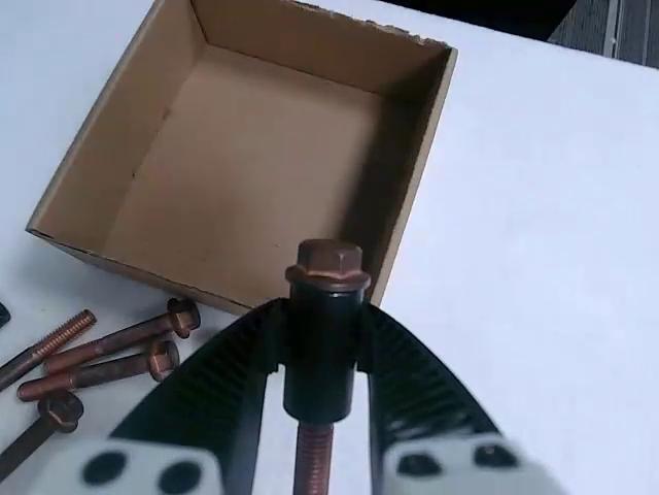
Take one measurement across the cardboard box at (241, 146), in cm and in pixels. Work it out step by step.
Real size ≈ 15.4 cm
Edge pixels: (98, 100), (411, 201)
Size in the image = sqrt((411 - 98)^2 + (201 - 100)^2) = 329 px
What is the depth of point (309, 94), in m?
0.28
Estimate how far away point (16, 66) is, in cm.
29.1
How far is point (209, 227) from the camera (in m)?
0.25
